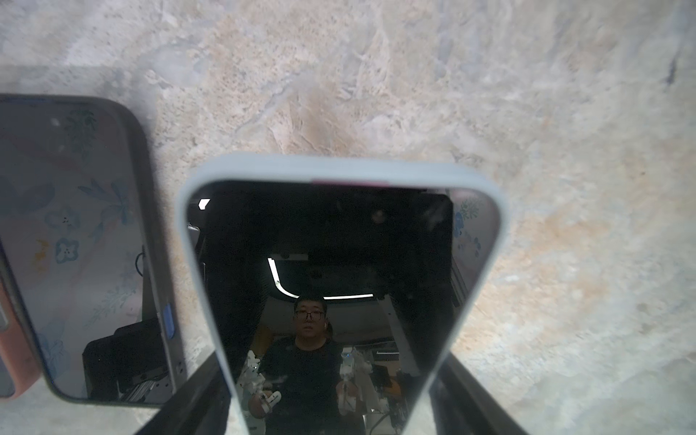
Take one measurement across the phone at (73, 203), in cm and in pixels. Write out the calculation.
Physical size ~ 15.2 cm
Edge pixels: (56, 96), (106, 403)
Apparent size = sqrt((106 - 56)**2 + (403 - 96)**2) = 311 px
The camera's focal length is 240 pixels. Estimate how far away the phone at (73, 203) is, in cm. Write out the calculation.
Depth = focal length * physical size / apparent size = 240 * 15.2 / 311 = 11.7 cm
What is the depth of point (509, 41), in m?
0.095
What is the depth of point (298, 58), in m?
0.098
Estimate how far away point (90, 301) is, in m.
0.120
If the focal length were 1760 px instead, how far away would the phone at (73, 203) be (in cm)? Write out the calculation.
Depth = focal length * physical size / apparent size = 1760 * 15.2 / 311 = 86.0 cm
